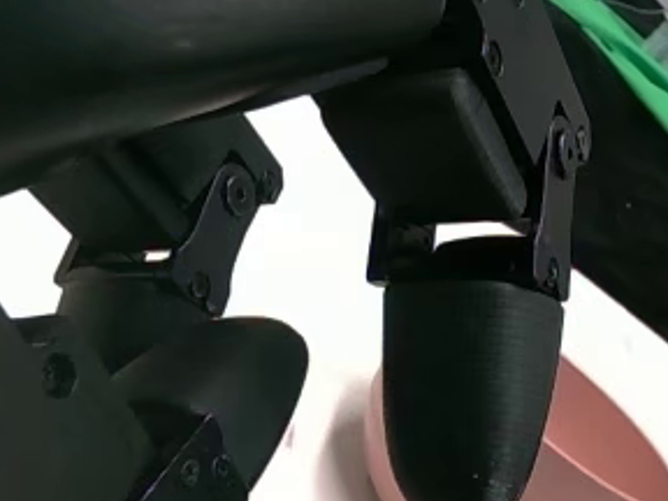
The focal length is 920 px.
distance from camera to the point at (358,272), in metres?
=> Looks like 0.454 m.
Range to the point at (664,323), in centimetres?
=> Close to 104.4 cm.
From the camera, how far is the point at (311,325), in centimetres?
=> 39.4 cm.
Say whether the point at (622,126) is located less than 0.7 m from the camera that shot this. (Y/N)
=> N
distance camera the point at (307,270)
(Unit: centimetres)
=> I'd estimate 42.6 cm.
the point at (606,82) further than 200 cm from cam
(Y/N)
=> N
